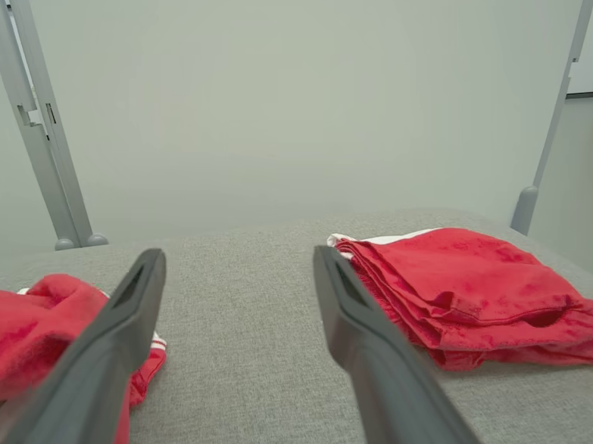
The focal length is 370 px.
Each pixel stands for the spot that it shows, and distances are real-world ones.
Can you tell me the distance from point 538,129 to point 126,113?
2.636 ft

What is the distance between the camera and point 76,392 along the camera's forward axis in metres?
0.059

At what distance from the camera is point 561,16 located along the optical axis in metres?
0.750

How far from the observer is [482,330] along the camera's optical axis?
9.84 inches

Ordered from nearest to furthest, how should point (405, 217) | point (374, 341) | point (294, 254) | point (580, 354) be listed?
point (374, 341) → point (580, 354) → point (294, 254) → point (405, 217)

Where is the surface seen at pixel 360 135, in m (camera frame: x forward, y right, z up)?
(0.749, 0.117, 0.164)

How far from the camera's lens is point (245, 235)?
1.424 ft

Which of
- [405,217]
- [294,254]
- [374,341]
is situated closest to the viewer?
[374,341]

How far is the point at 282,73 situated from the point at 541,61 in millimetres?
490

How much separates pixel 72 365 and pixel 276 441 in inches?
6.97

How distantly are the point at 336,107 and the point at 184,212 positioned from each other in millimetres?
351

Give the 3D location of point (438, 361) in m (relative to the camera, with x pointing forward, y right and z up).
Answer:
(0.261, 0.090, -0.091)

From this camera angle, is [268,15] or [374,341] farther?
[268,15]

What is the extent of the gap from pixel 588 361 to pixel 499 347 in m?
0.077

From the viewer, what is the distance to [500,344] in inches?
9.61

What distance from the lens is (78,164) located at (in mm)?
634

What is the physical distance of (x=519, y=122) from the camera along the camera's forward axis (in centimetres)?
82.2

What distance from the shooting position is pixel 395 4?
2.183 feet

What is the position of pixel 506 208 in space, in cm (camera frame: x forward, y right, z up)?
(90.6, 45.0, 2.9)

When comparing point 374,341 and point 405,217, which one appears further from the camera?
point 405,217

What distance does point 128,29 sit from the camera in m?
0.570

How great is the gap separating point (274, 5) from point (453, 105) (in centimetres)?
38.5

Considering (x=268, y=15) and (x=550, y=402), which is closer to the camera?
(x=550, y=402)
